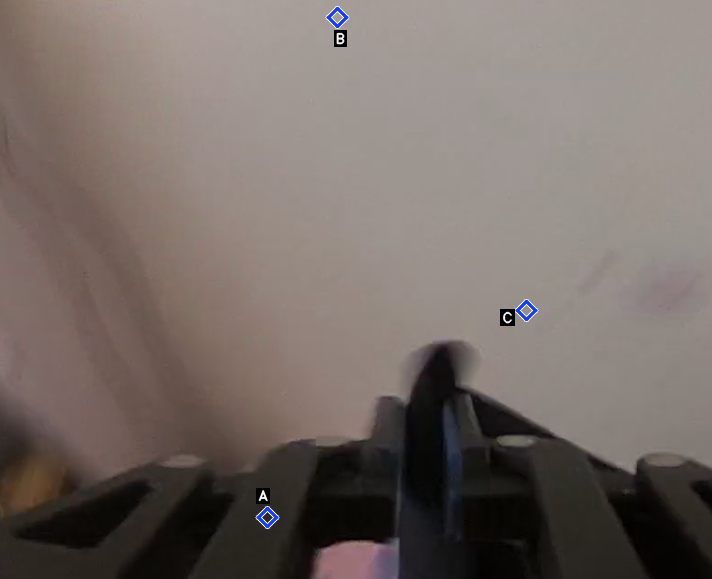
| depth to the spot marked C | 393mm |
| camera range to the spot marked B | 347mm |
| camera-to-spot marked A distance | 76mm |
